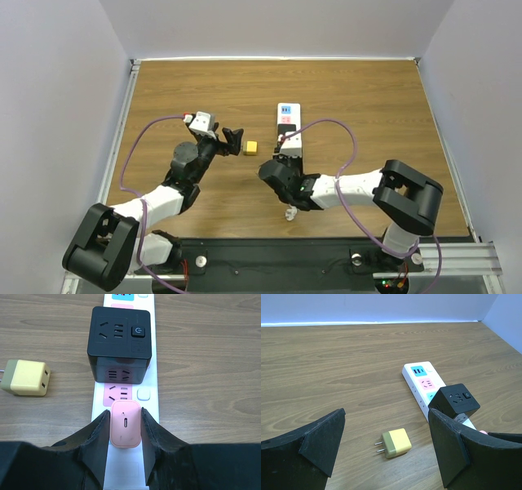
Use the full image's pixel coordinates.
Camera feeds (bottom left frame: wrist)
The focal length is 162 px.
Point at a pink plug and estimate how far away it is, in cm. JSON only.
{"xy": [126, 431], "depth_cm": 13.6}
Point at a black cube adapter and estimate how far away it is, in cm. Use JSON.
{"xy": [120, 339], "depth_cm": 13.4}
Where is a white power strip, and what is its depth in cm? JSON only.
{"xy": [151, 386], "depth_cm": 18.5}
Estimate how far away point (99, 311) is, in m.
0.140
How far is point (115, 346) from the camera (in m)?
0.131
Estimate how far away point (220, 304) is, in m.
0.274
